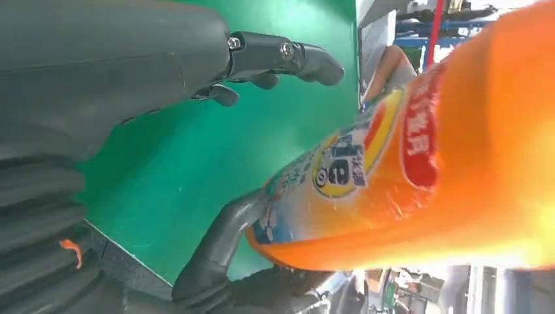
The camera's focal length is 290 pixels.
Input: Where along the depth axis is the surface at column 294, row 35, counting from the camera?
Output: 55.5 centimetres
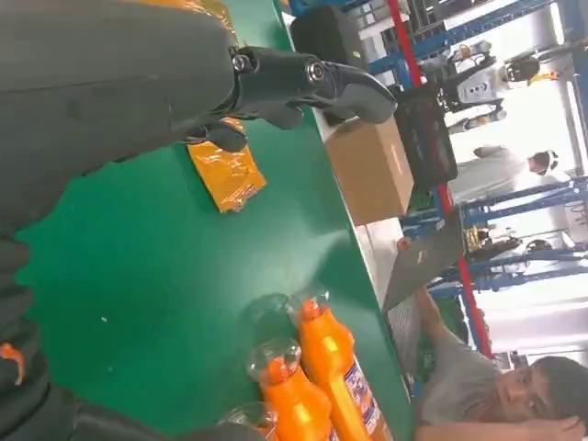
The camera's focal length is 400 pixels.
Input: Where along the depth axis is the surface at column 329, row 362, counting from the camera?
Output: 54.0 centimetres
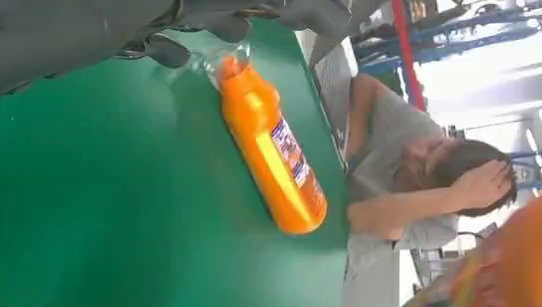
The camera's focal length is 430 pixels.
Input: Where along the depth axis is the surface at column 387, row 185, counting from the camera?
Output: 119.7 centimetres
